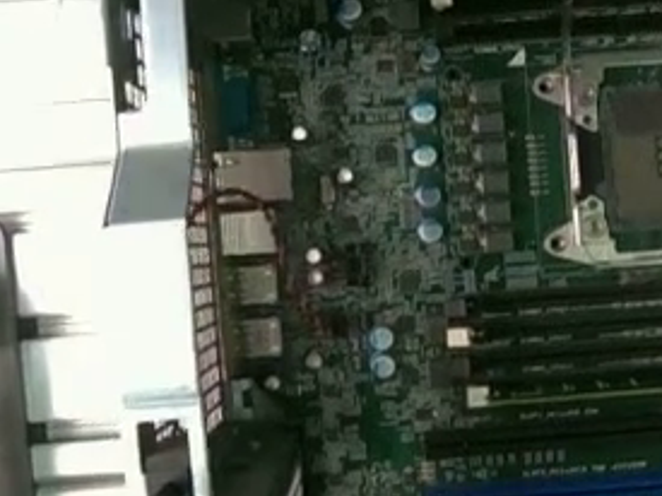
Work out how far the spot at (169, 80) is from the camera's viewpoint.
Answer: about 20.5cm
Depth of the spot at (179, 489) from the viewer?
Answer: about 18.9cm
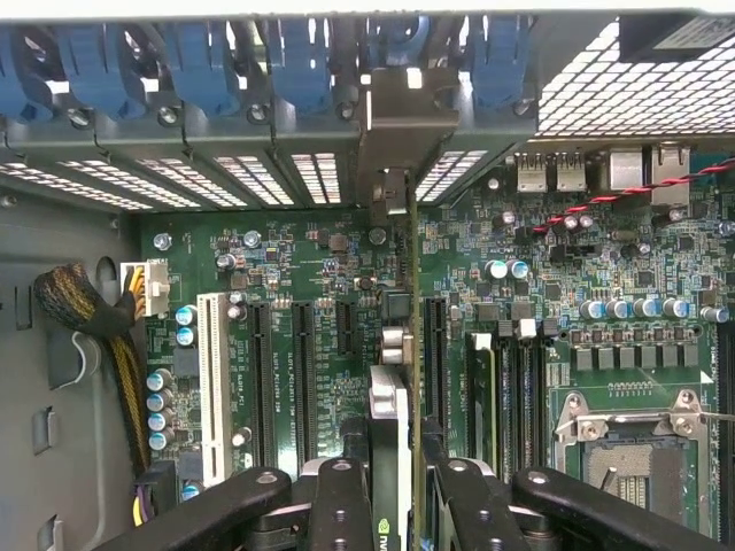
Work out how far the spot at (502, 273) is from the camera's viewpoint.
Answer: about 20.9cm
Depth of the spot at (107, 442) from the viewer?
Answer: about 19.0cm
